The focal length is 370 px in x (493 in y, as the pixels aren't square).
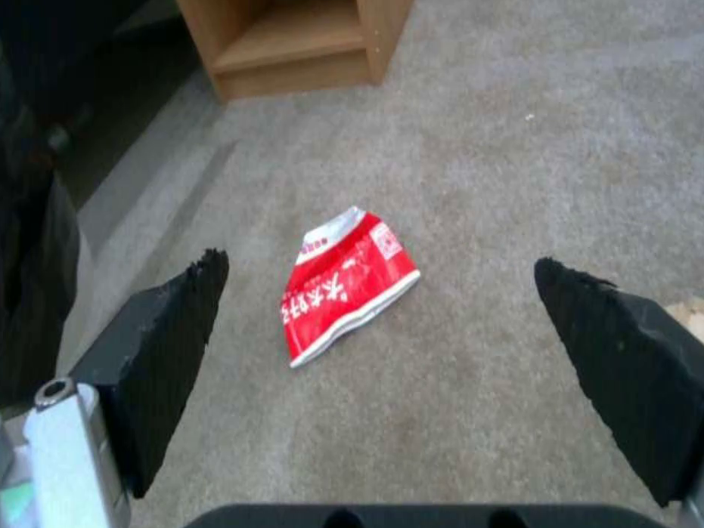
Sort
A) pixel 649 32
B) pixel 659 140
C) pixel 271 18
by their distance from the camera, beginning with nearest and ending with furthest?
pixel 659 140 → pixel 649 32 → pixel 271 18

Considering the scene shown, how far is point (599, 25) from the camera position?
0.59m

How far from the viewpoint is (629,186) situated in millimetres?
407

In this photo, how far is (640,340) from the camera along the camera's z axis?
8.1 cm

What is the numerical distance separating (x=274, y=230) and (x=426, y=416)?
0.31 meters

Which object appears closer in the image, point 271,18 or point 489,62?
point 489,62

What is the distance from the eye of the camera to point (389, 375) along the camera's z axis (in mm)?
374

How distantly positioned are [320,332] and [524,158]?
1.025 ft

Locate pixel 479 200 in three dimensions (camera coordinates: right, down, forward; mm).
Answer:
(160, -60, 462)

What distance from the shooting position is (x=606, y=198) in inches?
16.13

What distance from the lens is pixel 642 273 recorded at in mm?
352

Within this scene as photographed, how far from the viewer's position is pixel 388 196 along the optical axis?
51.7cm

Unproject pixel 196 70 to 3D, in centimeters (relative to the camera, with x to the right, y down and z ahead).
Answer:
(-42.8, -40.1, 101.2)

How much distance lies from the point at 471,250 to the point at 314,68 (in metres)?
0.45

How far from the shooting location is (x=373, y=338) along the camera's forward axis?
15.83 inches

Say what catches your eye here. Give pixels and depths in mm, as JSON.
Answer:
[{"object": "red packet", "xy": [348, 283], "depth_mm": 422}]

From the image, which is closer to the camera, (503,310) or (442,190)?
(503,310)

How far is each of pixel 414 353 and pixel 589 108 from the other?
0.36 metres
